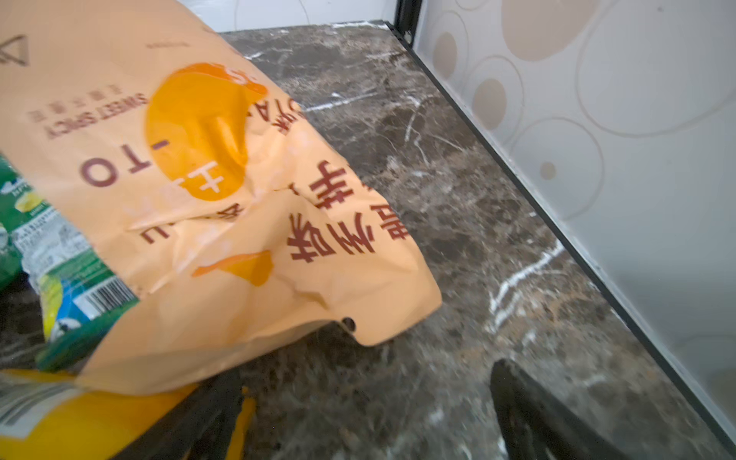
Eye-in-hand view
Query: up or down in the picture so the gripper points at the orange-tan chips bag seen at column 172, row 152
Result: up
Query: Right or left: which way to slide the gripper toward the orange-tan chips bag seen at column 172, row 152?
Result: left
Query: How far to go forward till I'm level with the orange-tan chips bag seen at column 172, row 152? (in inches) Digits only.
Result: 2.6
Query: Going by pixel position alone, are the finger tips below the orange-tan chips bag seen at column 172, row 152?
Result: yes
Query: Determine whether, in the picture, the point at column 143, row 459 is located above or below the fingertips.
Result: below
